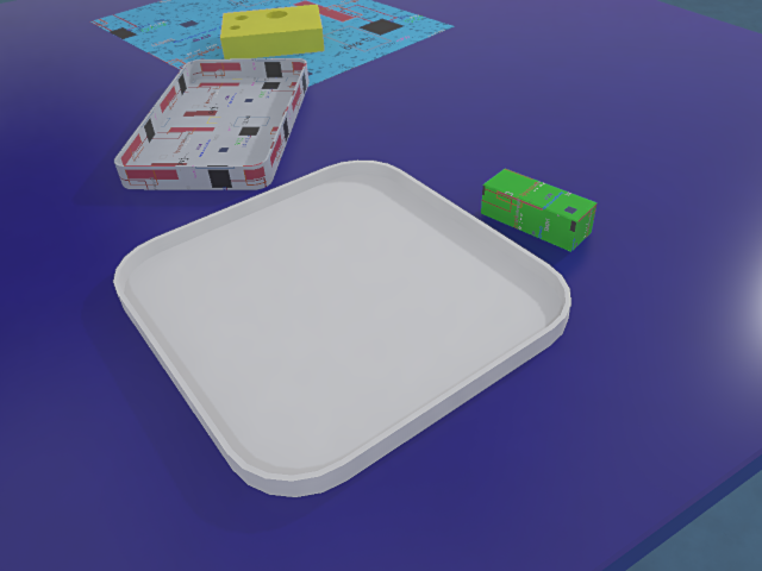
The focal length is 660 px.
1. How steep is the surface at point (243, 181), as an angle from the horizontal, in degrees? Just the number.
90
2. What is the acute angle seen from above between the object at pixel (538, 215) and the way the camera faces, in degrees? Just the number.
46
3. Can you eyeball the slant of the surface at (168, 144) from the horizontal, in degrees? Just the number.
0
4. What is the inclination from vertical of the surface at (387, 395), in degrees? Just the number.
90
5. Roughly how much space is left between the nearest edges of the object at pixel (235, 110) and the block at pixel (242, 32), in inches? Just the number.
2
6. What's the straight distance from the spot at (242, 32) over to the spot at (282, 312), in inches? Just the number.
19
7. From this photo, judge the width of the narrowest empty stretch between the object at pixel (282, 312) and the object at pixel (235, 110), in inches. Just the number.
1
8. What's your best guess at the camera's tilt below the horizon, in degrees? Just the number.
41
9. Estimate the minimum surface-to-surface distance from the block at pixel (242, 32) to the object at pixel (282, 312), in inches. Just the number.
11
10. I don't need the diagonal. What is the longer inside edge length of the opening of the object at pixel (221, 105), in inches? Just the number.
9
